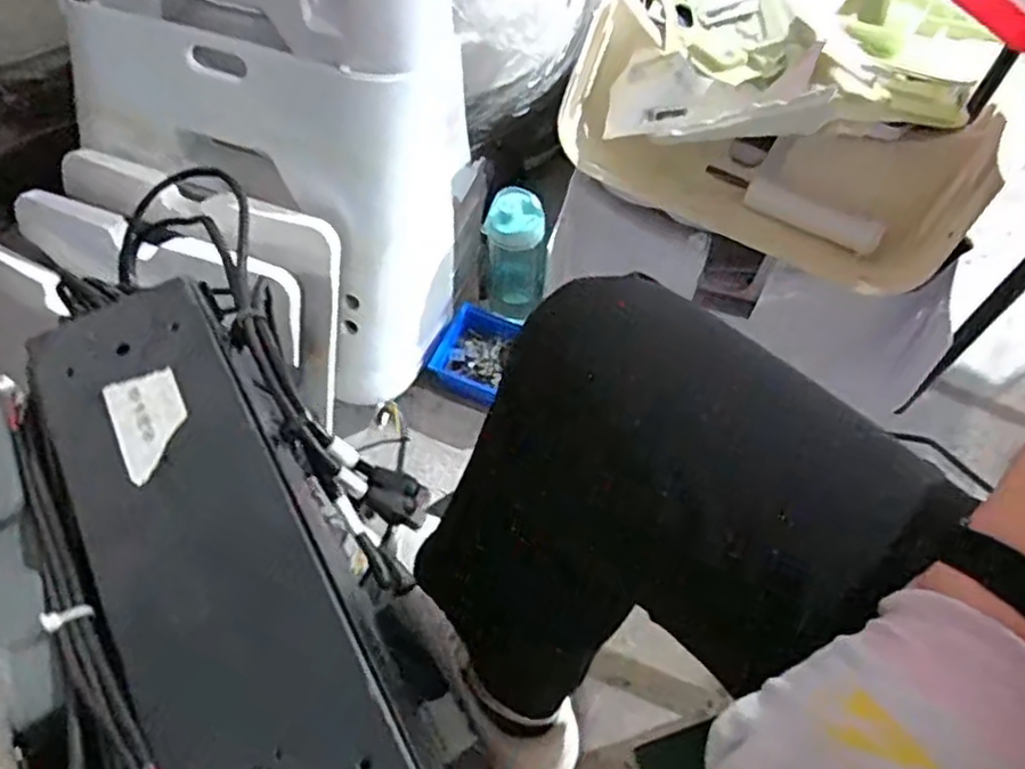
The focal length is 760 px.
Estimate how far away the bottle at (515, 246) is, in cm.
95.4
